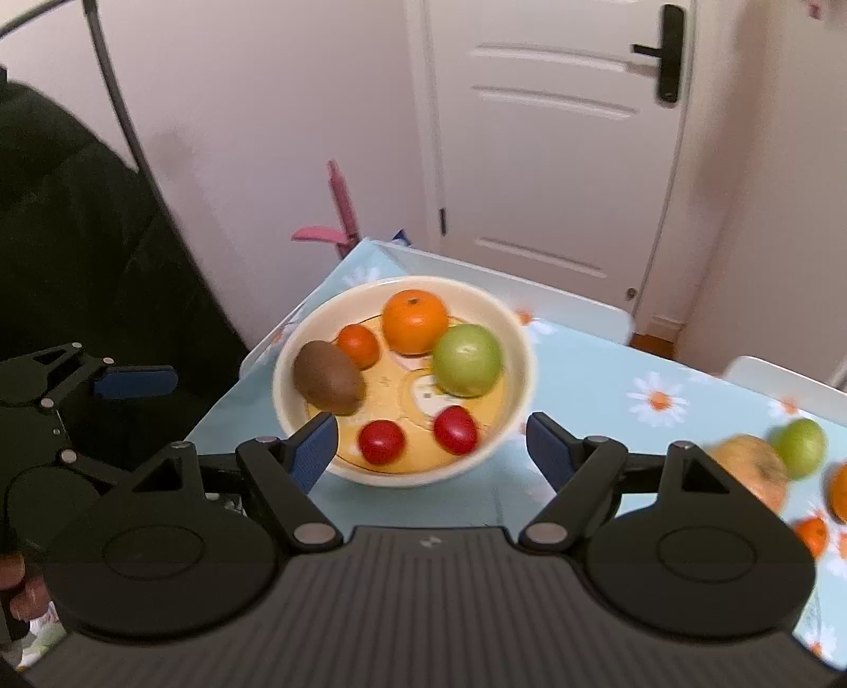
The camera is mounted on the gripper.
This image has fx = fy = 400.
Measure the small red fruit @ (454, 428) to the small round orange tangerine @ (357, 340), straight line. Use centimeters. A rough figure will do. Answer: 11 centimeters
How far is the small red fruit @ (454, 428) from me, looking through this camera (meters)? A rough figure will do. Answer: 0.25 meters
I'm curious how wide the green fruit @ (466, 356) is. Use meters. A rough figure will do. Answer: 0.05 meters
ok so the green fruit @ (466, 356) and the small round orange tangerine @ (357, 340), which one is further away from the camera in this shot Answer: The small round orange tangerine
